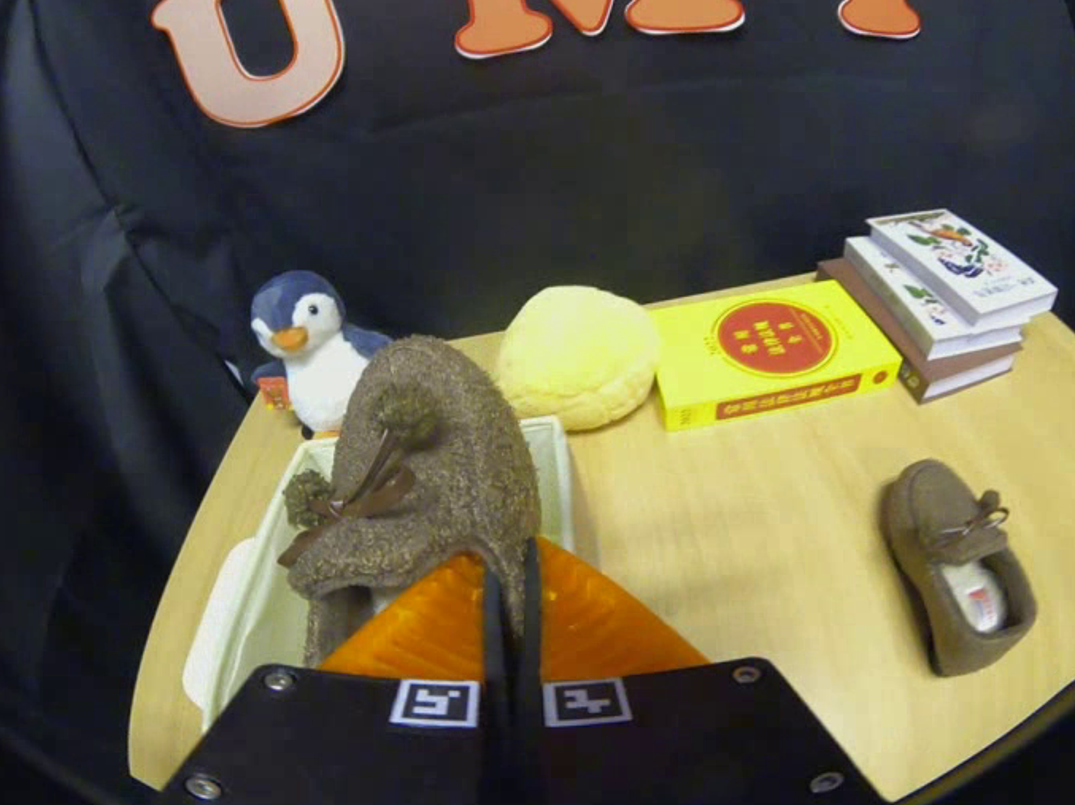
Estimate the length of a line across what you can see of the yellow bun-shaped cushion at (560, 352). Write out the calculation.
True span ≈ 15.5 cm
Endpoints: (502, 335), (654, 381)
Span in pixels = √((654 - 502)² + (381 - 335)²) = 159 px
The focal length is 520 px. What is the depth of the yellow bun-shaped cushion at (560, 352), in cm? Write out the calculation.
Depth = focal length · true span / span in pixels = 520 · 15.5 / 159 = 50.7 cm
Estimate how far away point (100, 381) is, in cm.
67.5
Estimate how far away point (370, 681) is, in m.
0.07
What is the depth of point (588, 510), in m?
0.43
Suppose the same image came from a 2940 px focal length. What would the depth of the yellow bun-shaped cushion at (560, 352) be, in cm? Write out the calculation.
Depth = focal length · true span / span in pixels = 2940 · 15.5 / 159 = 286.6 cm
